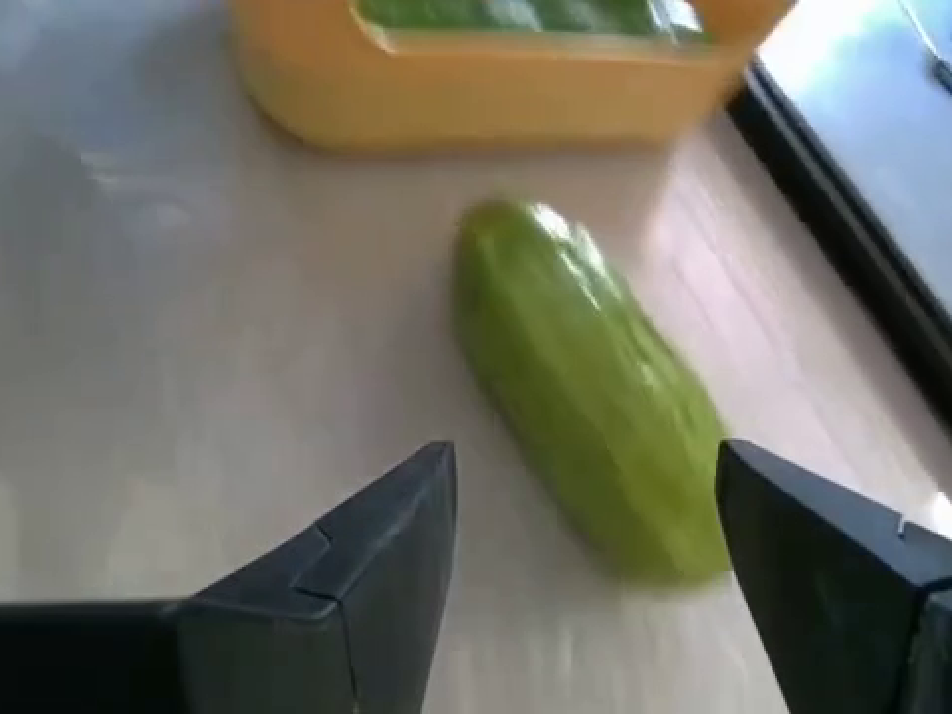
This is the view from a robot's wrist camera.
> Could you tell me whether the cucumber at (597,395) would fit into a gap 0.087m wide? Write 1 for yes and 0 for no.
1
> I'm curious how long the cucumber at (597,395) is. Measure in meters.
close to 0.113m
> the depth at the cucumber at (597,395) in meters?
I'd say 0.155m.
